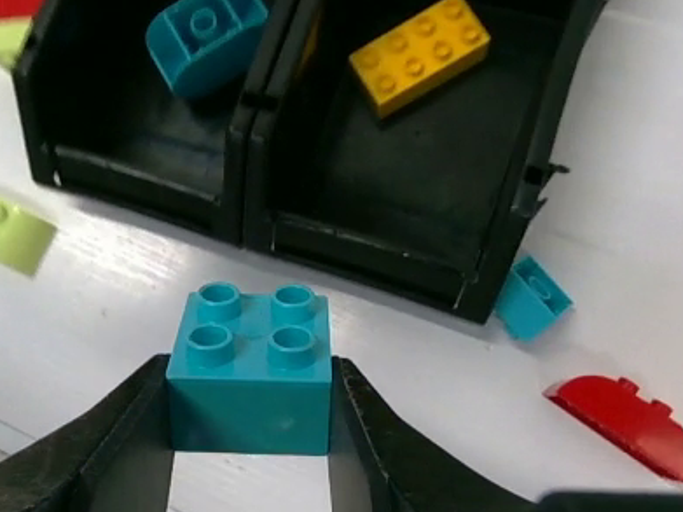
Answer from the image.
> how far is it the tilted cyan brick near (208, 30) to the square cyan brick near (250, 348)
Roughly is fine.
about 25 cm
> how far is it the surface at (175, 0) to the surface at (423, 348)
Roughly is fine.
about 24 cm
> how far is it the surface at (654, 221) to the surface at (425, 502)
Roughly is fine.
about 31 cm
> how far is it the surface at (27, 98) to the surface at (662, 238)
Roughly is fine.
about 31 cm
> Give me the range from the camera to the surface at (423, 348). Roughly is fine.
about 34 cm
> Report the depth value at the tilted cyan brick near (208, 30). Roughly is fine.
about 34 cm
